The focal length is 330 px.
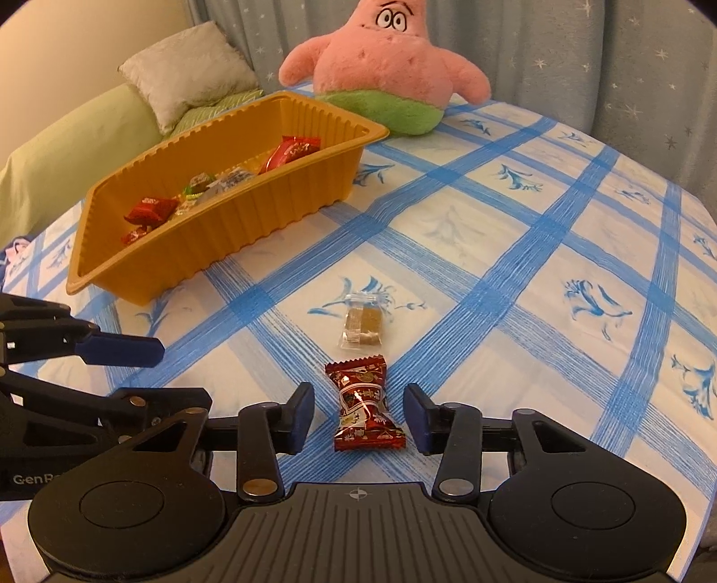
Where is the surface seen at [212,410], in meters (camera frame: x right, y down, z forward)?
(-0.085, 0.059, 0.178)

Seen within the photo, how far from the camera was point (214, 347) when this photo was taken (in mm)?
206

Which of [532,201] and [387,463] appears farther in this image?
[532,201]

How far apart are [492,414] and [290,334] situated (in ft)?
0.424

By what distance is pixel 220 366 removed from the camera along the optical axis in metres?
0.196

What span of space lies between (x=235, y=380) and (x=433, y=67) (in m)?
0.358

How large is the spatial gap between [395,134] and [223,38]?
1177mm

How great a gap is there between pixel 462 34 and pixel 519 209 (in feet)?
1.755

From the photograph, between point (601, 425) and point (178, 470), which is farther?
point (601, 425)

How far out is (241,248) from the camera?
0.265 metres

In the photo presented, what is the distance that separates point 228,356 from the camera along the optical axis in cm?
20.1

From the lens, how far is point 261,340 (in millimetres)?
207

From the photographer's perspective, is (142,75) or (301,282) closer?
(301,282)

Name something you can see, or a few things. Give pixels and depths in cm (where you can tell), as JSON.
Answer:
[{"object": "pink plush", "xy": [386, 67], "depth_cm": 27.6}, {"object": "red-wrapped candy", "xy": [365, 406], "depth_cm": 15.4}, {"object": "clear-wrapped toffee", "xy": [363, 325]}]

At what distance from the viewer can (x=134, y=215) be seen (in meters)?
0.275

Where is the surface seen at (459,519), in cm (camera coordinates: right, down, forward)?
(1.8, 3.6, 4.8)

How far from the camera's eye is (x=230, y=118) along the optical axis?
0.325 m

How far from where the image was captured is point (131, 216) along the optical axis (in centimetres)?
27.4
